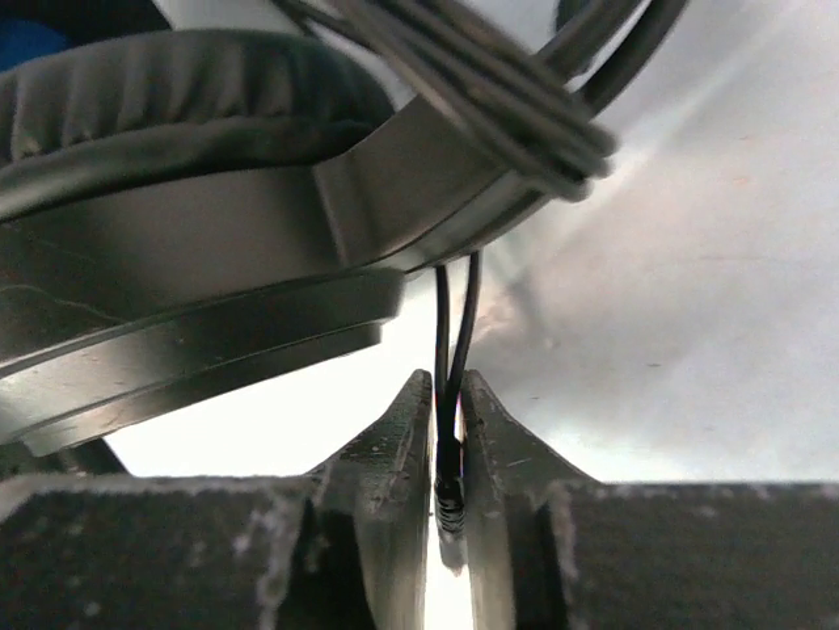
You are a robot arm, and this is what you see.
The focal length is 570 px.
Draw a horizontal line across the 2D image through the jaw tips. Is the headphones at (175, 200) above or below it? above
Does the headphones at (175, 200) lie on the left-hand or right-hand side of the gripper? left
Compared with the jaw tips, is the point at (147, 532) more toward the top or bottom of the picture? bottom
